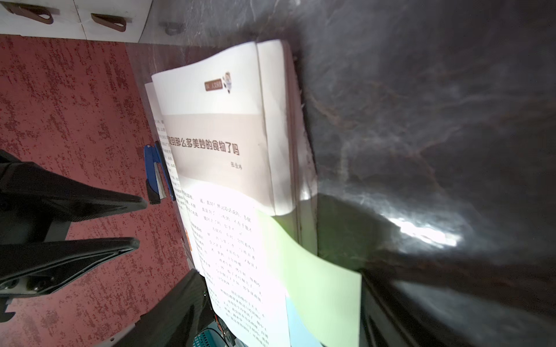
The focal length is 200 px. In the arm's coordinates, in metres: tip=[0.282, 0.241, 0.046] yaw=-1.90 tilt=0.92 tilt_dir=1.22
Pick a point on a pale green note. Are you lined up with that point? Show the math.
Pale green note: pixel (336, 305)
Where the gripper would land if lowered vertically: (326, 244)
Offset right in the picture ≈ 0.020 m
Offset up in the picture ≈ -0.016 m
Picture right, in the arm's axes = (cos(yaw), sin(yaw)) = (cos(-1.90), sin(-1.90)) = (-0.323, -0.946)
Picture up, in the arm's axes = (-sin(yaw), cos(yaw)) = (0.946, -0.323)
Move = offset right · picture right + offset up · picture up = 0.020 · (-0.323, -0.946) + (-0.016) · (0.946, -0.323) = (-0.022, -0.014) m
New position = tip + move = (0.282, 0.241) + (-0.022, -0.014) = (0.260, 0.227) m
Distance to move = √((-0.022)² + (-0.014)²) = 0.026 m
Lined up (within 0.02 m)? 0.026 ≥ 0.02, so no
